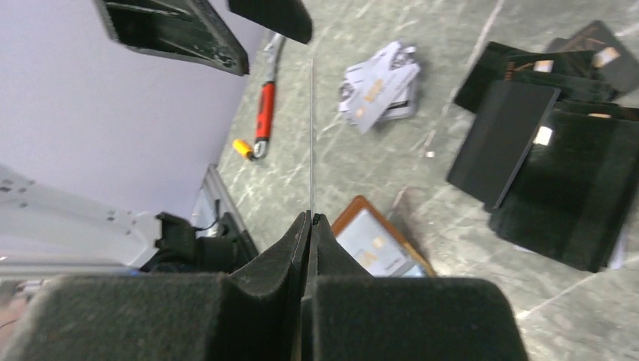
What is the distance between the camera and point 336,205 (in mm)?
382

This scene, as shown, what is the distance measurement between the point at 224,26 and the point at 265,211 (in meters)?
0.380

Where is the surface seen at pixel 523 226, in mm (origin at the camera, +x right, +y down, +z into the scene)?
(127, 31, 209)

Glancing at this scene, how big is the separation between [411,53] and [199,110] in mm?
537

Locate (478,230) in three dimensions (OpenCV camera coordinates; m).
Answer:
(0.114, 0.039, 0.244)

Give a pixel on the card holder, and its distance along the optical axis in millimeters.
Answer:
(380, 244), 285 millimeters

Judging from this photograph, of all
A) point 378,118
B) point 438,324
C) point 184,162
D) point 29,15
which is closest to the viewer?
point 438,324

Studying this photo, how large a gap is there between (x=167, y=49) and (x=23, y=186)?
309 millimetres

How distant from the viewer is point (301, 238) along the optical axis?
0.357 feet

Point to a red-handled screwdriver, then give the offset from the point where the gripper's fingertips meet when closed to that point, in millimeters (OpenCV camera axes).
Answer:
(264, 113), offset (-98, -131, 408)

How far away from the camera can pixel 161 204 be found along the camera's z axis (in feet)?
2.520

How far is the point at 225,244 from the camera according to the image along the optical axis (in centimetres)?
53.6

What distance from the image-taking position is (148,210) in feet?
2.485

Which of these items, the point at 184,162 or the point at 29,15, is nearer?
the point at 29,15

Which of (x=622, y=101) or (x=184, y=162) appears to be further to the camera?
(x=184, y=162)

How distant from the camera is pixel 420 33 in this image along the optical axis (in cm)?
32.6

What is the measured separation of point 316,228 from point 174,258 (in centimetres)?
41.4

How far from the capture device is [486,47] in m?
0.258

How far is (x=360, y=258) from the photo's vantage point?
301mm
